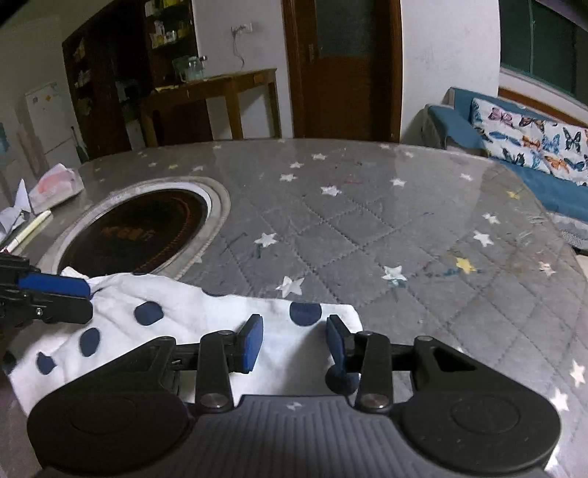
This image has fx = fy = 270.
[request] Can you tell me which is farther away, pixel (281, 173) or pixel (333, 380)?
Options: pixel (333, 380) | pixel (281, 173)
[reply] pixel (281, 173)
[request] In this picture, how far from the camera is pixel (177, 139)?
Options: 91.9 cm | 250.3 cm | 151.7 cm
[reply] 250.3 cm
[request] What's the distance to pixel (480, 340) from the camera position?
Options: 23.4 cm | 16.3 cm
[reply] 16.3 cm
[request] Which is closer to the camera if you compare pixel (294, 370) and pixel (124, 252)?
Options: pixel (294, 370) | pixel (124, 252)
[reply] pixel (294, 370)
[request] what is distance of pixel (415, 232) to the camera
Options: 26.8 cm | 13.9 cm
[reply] 26.8 cm
